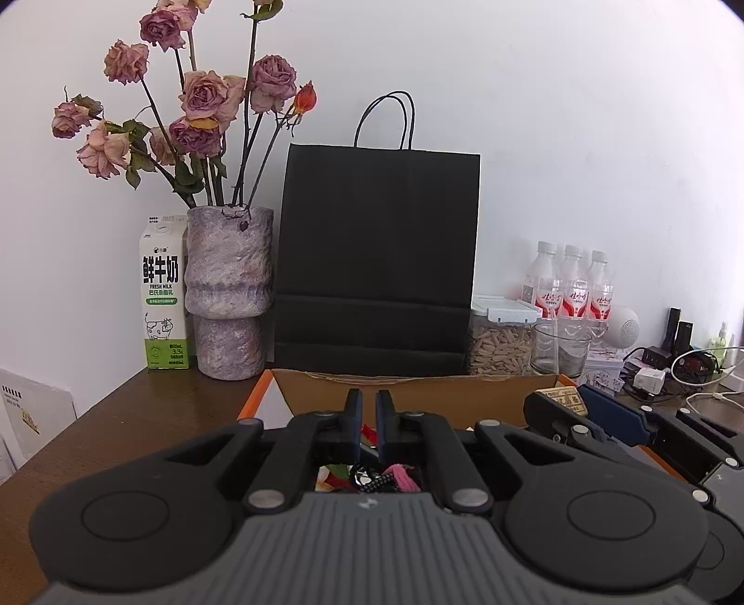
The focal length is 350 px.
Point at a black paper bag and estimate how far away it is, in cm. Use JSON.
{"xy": [377, 261], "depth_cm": 43.5}
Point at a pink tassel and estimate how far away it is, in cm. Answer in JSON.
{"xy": [403, 477], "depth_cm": 17.0}
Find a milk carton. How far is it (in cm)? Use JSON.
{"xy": [164, 298], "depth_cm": 44.9}
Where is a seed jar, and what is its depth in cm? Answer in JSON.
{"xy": [500, 342], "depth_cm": 46.1}
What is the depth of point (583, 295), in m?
0.514
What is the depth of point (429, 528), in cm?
5.0
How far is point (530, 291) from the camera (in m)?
0.518
